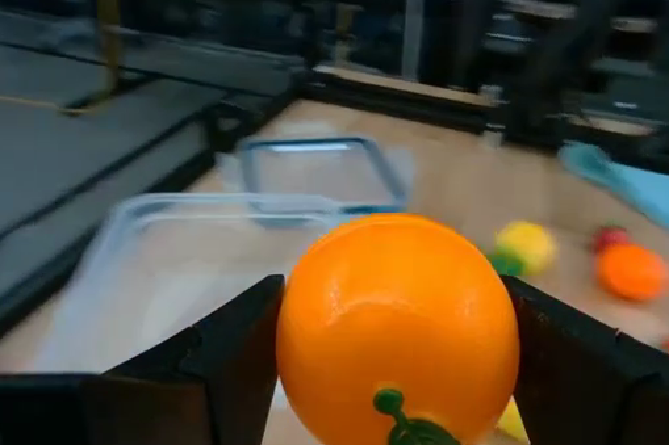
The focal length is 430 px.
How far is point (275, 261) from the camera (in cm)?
38.3
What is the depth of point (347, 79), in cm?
74.9
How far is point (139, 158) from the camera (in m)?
2.107
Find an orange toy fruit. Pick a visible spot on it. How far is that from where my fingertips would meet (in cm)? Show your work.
Where the fingertips would meet: at (393, 296), depth ≈ 11.0 cm
Orange toy fruit: at (397, 335), depth ≈ 7.7 cm
Ahead = object depth − fingertip depth = 7.7 − 11.0 = -3.3 cm
Right of the fingertips ≈ -0.2 cm
Down from the fingertips ≈ 0.1 cm
Straight-line distance = √(ahead² + right² + down²) = √((-3.3)² + (-0.2)² + 0.1²) = 3.3 cm
